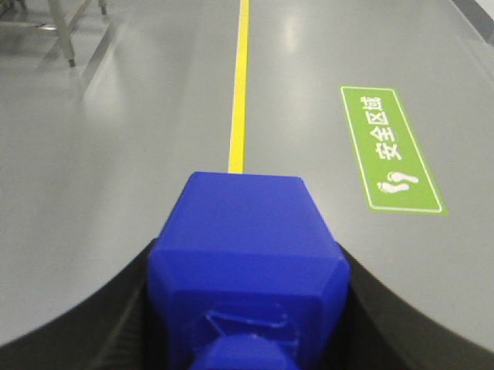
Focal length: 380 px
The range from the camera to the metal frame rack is 1.75 meters.
